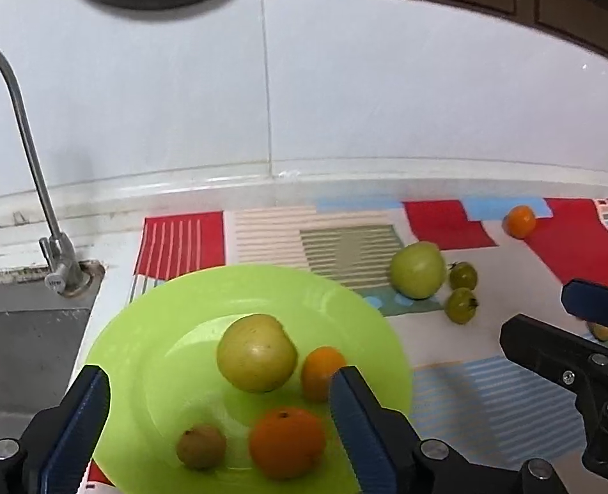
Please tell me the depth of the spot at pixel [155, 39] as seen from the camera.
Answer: Around 33.1 centimetres.
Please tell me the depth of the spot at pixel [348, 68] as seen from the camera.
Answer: Around 39.0 centimetres.
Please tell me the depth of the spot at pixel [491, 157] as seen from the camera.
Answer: Around 48.6 centimetres.
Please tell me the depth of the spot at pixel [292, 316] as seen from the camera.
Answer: Around 30.4 centimetres.
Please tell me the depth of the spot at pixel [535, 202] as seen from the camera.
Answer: Around 49.5 centimetres.
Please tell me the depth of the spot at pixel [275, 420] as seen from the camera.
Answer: Around 19.3 centimetres.
